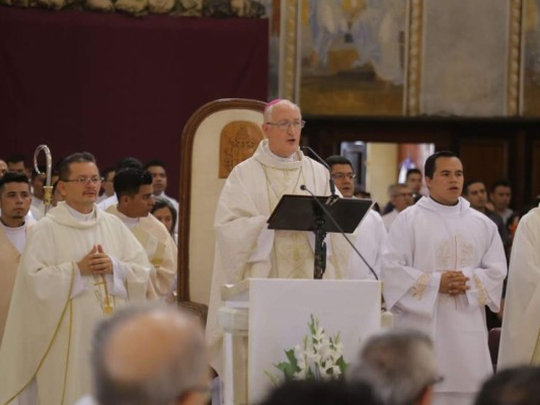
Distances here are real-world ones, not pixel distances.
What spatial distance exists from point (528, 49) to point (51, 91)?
623cm

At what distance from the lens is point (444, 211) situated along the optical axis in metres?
17.3

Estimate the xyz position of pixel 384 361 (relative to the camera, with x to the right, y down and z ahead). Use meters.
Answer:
(0.31, 0.44, 7.05)

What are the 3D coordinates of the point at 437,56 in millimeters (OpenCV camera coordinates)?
(2174, -1904, 33465)

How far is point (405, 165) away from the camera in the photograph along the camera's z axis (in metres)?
43.0

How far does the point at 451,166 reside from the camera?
17.1m

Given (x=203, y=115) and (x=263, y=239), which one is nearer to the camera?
(x=263, y=239)

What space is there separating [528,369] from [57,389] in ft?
33.7

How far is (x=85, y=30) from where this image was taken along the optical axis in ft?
106

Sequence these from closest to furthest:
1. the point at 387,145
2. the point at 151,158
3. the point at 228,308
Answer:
the point at 228,308, the point at 151,158, the point at 387,145

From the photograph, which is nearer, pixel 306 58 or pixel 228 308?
pixel 228 308

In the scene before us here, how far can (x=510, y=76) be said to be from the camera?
3331 centimetres

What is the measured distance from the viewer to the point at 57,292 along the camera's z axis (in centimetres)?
1619

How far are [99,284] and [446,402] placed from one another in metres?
2.41

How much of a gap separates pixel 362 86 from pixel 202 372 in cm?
2791

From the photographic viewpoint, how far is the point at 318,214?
13.9 metres

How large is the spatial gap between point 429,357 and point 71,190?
941 cm

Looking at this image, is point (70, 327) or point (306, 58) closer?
point (70, 327)

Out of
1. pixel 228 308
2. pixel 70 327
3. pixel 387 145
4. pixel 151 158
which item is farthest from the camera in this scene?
pixel 387 145

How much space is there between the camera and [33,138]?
32.1m

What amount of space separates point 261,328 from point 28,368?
12.6ft

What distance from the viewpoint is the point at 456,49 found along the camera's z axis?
3340 centimetres

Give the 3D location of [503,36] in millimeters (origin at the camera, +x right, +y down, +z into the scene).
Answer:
(3019, -2146, 33338)
